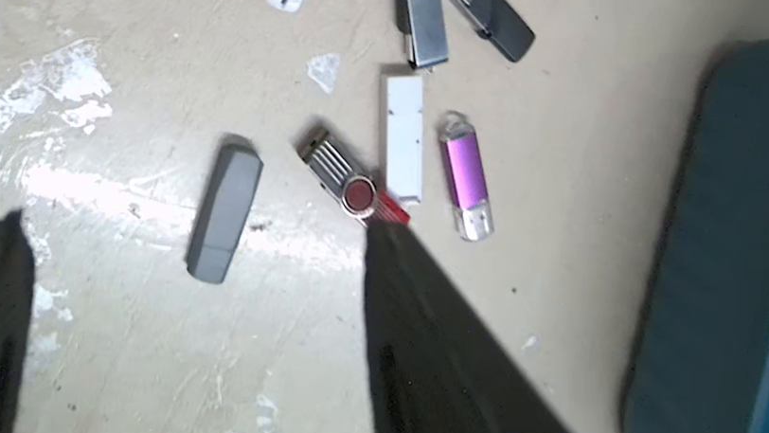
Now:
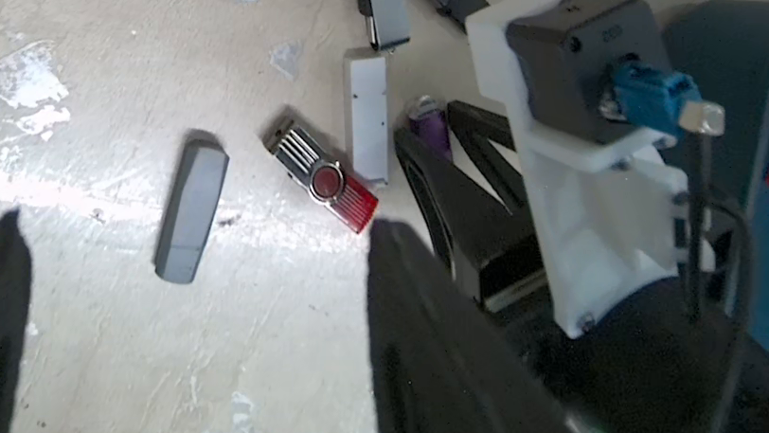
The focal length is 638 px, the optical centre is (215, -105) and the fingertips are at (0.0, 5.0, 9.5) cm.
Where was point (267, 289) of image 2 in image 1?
[295, 296]
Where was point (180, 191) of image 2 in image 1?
[214, 193]
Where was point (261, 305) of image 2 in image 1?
[289, 312]
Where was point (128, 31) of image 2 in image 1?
[171, 34]
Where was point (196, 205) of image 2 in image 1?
[229, 208]
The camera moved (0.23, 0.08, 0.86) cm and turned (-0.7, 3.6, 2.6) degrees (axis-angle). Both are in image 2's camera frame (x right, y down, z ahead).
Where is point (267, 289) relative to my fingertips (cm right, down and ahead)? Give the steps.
In image 1: (295, 296)
Lens distortion: small
With the camera's turn undone = (295, 296) rotated by (0.7, -3.6, -2.6) degrees = (272, 280)
Shift in y = 280 − 289 = -9 px, too small to triangulate
Depth ≈ 28.4 cm
Right of the camera ≈ 2.4 cm
Down from the camera ≈ 16.4 cm
Offset = (right, down, depth) − fingertips = (2.4, 16.4, 28.4) − (0.0, 5.0, 9.5) = (2.4, 11.4, 18.9) cm
Between the fingers? no
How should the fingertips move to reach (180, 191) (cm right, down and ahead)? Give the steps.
In image 1: (214, 193)
Lens distortion: small
With the camera's turn undone = (214, 193) rotated by (0.7, -3.6, -2.6) degrees = (187, 185)
Shift in x = 187 − 180 = 7 px, too small to triangulate
Depth ≈ 26.7 cm
Right of the camera ≈ -1.4 cm
Down from the camera ≈ 11.6 cm
Offset = (right, down, depth) − fingertips = (-1.4, 11.6, 26.7) − (0.0, 5.0, 9.5) = (-1.4, 6.6, 17.2) cm
Between the fingers? no
